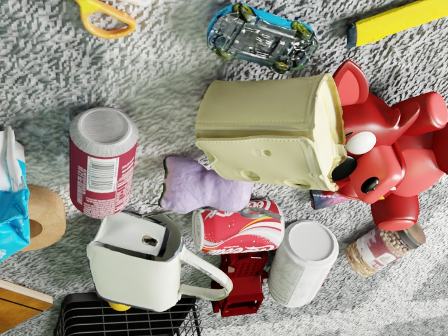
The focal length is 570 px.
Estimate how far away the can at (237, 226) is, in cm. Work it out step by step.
Edges: (192, 230), (284, 223)
Real span across the line of sight: about 11.5 cm
Span in the image = sqrt((284 - 192)^2 + (230 - 223)^2) = 92 px
Depth = focal length * real span / span in the image = 570 * 11.5 / 92 = 71.2 cm
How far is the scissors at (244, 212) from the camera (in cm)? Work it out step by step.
Edges: (138, 213), (281, 216)
Real span across the line of sight: about 16.0 cm
Span in the image = sqrt((281 - 138)^2 + (216 - 213)^2) = 143 px
Depth = focal length * real span / span in the image = 570 * 16.0 / 143 = 63.8 cm
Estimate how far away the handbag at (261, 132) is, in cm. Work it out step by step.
Edges: (195, 132), (344, 132)
Real span across the line of sight: about 14.0 cm
Span in the image = 344 - 195 = 149 px
Depth = focal length * real span / span in the image = 570 * 14.0 / 149 = 53.6 cm
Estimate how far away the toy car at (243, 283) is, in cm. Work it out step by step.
Edges: (240, 253), (240, 314)
Real span across the line of sight: about 9.1 cm
Span in the image = 314 - 253 = 61 px
Depth = focal length * real span / span in the image = 570 * 9.1 / 61 = 85.0 cm
